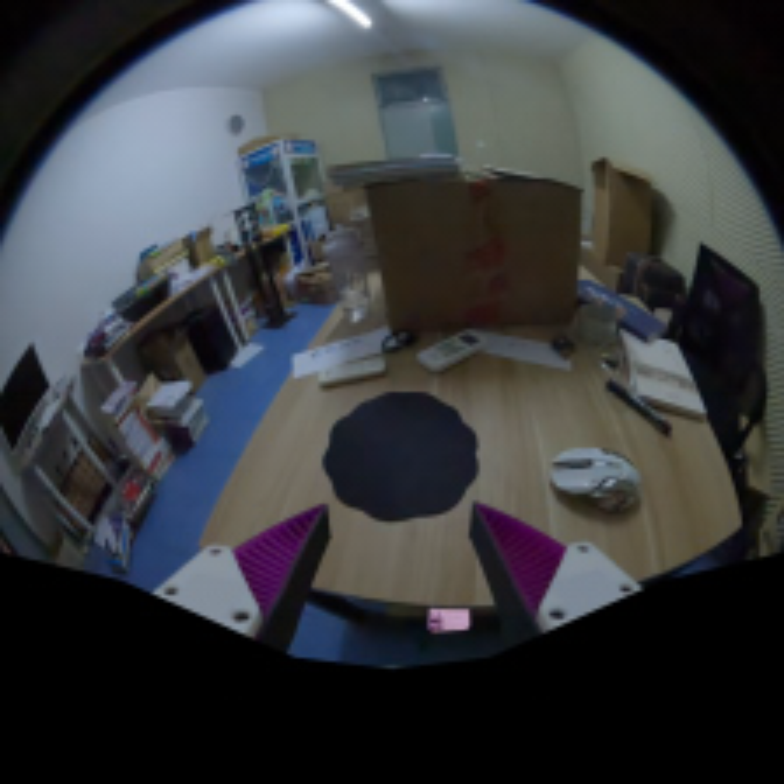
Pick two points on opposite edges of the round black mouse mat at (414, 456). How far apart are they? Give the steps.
Physical size ≈ 20.0 cm
Edges: (323, 456), (474, 456)
Size in the image = 474 − 323 = 151 px
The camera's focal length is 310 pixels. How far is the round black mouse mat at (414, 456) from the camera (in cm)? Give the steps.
Depth = focal length × physical size / size in the image = 310 × 20.0 / 151 = 41.1 cm
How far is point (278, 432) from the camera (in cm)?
45.9
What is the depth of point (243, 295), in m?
2.637
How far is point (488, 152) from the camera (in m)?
2.679
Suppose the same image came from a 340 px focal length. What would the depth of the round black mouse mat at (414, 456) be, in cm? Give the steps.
Depth = focal length × physical size / size in the image = 340 × 20.0 / 151 = 45.0 cm
